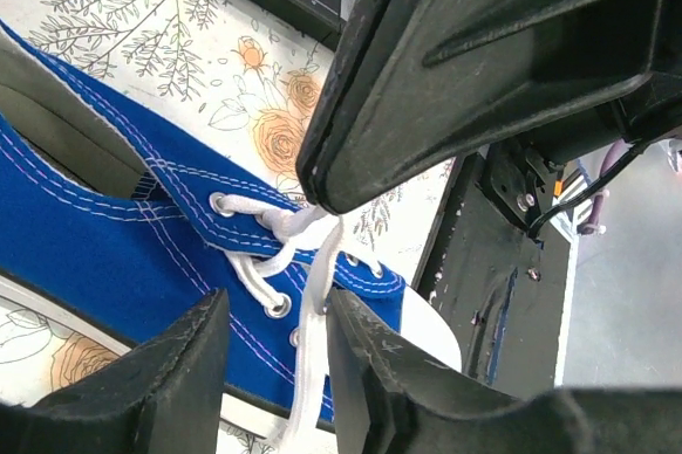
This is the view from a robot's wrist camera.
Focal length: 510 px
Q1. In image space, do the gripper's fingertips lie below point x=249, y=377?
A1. No.

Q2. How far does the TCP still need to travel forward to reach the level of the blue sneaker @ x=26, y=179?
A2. Estimated 0.7 inches.

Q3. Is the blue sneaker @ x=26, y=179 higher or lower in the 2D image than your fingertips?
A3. In the 2D image, the blue sneaker @ x=26, y=179 appears higher than the fingertips.

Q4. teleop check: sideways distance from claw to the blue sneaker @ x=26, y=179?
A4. It comes to 2.7 inches left.

